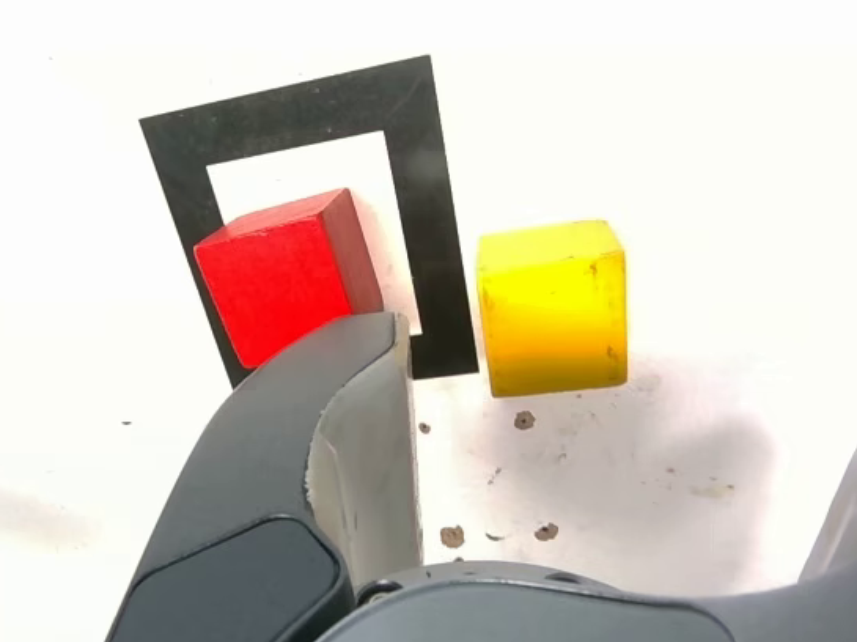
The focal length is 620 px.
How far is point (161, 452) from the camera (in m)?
0.26
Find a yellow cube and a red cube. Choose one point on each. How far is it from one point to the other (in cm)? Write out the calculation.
Yellow cube: pixel (554, 309), depth ≈ 16.9 cm
Red cube: pixel (282, 284), depth ≈ 17.7 cm
Offset in the image plane ≈ 7.7 cm
Depth offset = 17.7 - 16.9 = 0.8 cm
Total distance = √(offset in the image plane² + depth offset²) = √(7.7² + 0.8²) = 7.7 cm
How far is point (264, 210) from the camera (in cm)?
20.6
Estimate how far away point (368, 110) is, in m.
0.19
